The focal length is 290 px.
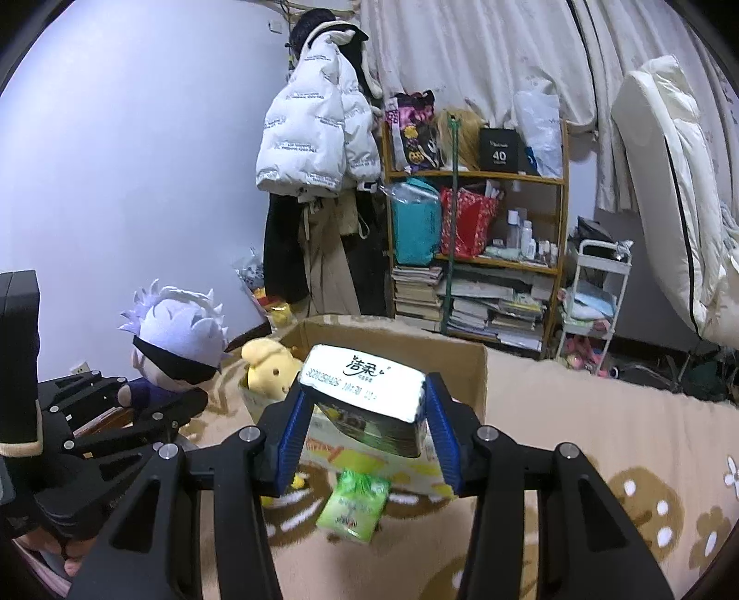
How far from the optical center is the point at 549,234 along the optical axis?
3.314ft

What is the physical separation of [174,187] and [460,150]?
3.699 feet

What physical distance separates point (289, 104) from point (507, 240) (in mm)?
939

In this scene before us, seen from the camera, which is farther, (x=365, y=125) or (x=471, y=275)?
(x=471, y=275)

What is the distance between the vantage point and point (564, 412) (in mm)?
326

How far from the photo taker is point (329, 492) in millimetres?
267

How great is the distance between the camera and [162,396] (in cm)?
14.0

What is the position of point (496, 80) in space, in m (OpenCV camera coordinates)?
(0.498, -0.882, 0.764)

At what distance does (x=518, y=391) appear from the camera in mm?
386

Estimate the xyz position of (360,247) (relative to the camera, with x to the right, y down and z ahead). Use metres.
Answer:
(-0.035, -0.263, 1.253)

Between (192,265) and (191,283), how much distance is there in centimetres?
8.0

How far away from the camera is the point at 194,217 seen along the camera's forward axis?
39.30 inches

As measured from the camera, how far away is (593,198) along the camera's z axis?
2.834ft

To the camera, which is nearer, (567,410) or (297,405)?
(297,405)

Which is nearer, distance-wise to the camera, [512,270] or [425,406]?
[425,406]

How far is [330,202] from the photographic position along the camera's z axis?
43.37 inches

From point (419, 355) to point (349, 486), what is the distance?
17.6 centimetres

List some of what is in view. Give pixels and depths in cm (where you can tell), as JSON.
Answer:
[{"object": "tissue pack", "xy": [365, 397], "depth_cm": 9.1}, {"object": "flowered blanket", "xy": [601, 443]}, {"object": "yellow plush toy", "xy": [270, 369], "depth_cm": 27.9}, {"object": "cardboard box", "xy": [462, 365], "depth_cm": 32.8}, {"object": "green packet", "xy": [354, 508], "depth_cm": 22.4}]
